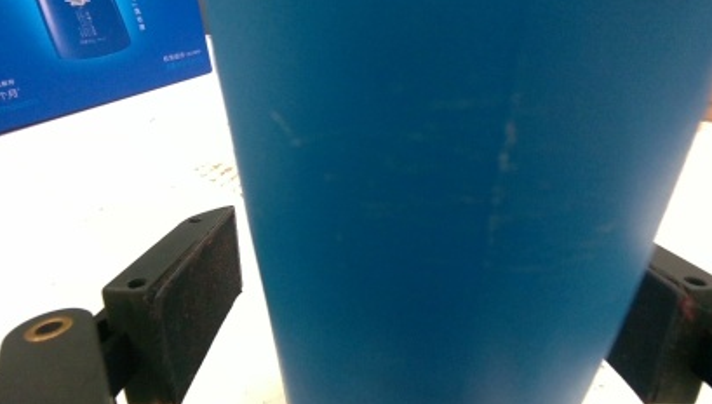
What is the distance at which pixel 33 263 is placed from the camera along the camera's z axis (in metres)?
0.196

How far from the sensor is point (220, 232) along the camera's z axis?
8.7 cm

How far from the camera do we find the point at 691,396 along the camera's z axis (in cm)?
6.7

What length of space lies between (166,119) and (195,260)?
0.324 m

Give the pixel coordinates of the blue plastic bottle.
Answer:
[460, 195]

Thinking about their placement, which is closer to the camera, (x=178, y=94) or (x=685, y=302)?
(x=685, y=302)

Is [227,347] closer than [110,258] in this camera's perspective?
Yes

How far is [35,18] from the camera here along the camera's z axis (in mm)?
323

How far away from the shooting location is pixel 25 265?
195mm

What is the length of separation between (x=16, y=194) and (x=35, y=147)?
8.0 centimetres

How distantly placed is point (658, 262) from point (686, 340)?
14mm

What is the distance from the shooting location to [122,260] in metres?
0.196

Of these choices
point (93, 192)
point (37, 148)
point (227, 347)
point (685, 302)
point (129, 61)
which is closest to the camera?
point (685, 302)

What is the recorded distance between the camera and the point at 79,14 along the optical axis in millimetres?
345

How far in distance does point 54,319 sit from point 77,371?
0.053 feet

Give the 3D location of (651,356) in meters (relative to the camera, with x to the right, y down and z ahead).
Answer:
(0.053, 0.028, 0.067)

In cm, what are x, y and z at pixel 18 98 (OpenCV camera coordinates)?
(-29.5, -9.1, 33.0)

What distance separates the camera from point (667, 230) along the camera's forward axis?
0.674 feet
